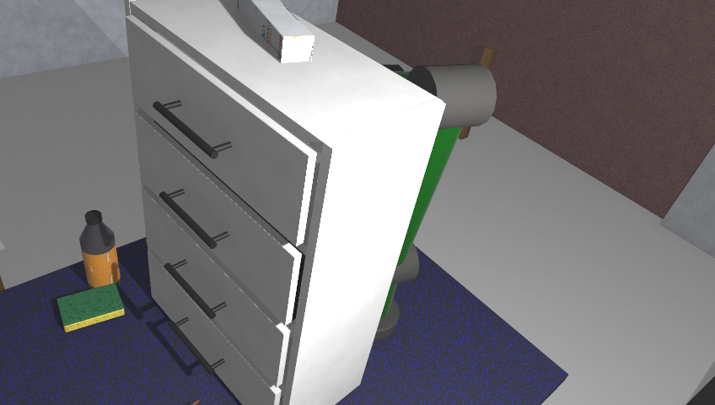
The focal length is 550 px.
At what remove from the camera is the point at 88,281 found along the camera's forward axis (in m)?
1.156

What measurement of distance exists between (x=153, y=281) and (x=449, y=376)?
64.3 centimetres

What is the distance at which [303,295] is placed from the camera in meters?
0.731

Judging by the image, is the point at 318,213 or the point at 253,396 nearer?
the point at 318,213

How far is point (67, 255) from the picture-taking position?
2.402 meters

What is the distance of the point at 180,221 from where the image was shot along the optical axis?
92.8 centimetres

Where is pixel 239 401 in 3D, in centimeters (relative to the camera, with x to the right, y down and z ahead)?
(-21.6, 36.5, 101.0)

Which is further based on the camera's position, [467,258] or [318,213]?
[467,258]

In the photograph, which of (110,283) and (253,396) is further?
(110,283)

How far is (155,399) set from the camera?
3.297 feet

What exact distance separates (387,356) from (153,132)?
0.655 m

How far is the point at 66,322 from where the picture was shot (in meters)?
1.067

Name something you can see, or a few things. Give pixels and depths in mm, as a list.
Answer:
- sponge (90, 307): 1103 mm
- box (278, 29): 706 mm
- bottle (99, 251): 1091 mm

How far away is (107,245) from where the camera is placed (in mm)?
1096

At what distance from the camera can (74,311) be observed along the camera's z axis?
108.9 cm

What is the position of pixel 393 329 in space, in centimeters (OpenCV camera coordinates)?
(7.8, 27.8, 120.4)

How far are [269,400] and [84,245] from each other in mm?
490

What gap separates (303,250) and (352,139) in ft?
0.555
